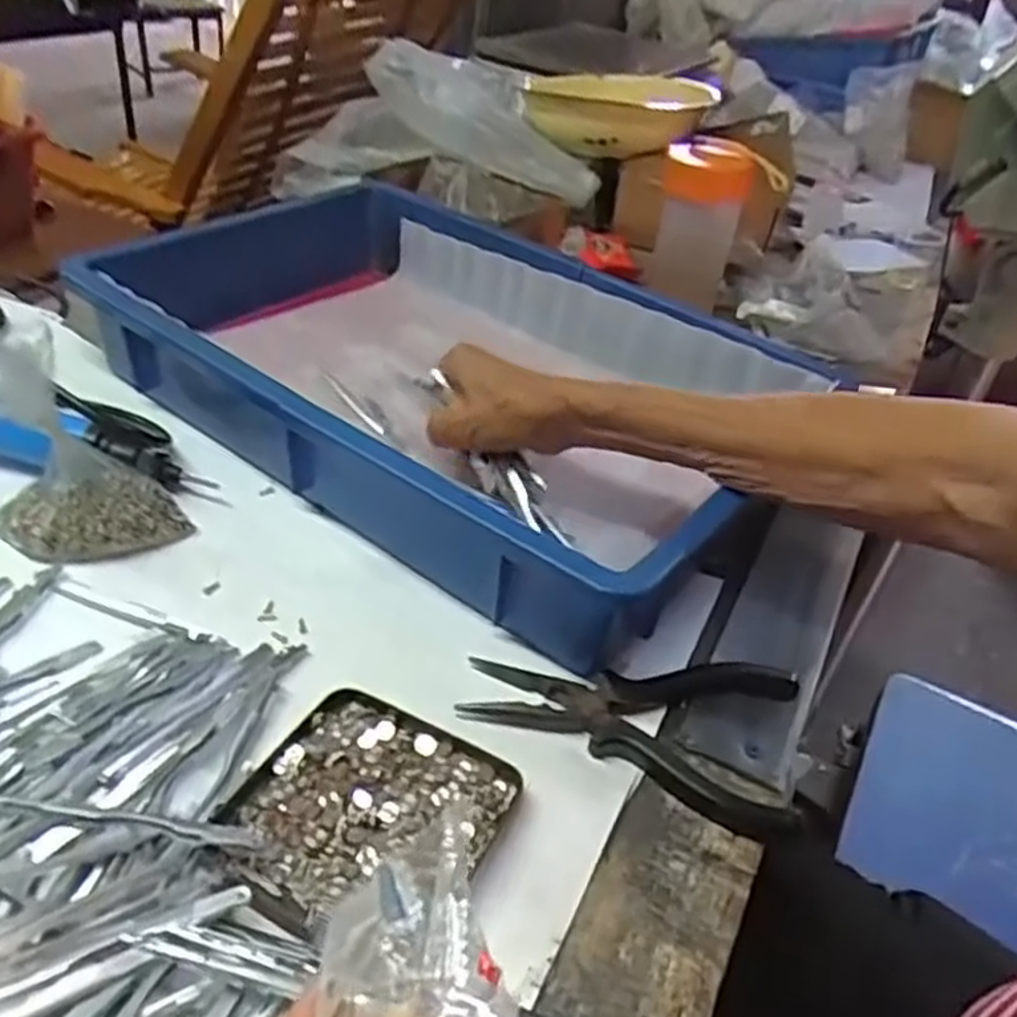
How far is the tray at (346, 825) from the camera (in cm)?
35.1
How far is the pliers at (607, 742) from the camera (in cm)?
40.2
